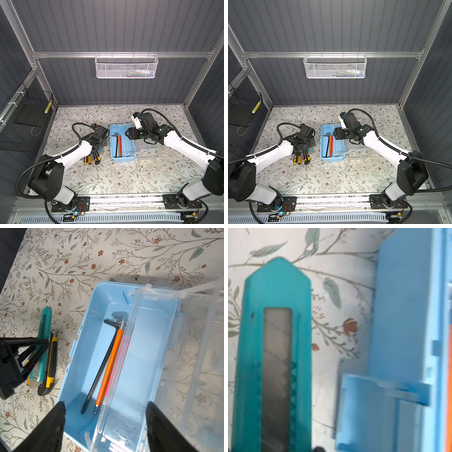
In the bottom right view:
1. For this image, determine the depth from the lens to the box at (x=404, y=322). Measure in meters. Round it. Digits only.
0.16
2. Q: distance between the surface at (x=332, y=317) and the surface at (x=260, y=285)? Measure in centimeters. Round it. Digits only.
11
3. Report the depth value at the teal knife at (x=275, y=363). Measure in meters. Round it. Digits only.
0.08
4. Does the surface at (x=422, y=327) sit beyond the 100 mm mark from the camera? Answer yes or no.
Yes
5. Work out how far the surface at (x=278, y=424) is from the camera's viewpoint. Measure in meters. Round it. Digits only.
0.08
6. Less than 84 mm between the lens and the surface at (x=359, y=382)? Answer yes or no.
No
